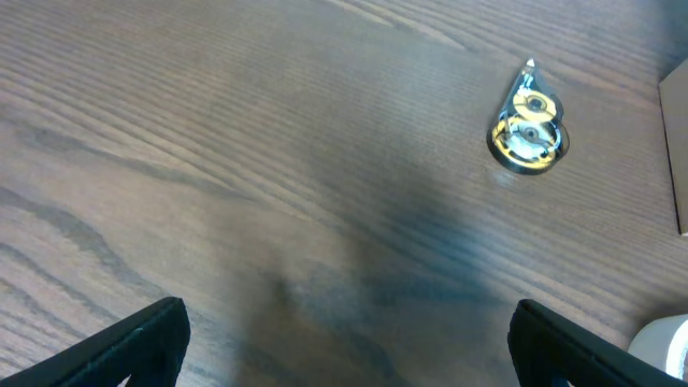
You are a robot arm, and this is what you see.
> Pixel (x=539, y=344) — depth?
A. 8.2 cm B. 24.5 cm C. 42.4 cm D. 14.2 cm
A
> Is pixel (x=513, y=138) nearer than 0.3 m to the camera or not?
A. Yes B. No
A
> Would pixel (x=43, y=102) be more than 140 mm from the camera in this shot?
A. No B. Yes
B
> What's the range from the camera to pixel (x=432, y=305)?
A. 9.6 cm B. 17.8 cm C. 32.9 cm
B
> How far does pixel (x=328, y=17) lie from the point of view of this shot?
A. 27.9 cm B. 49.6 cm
A
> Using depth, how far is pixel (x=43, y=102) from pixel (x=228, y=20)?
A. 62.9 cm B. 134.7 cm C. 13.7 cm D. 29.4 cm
C
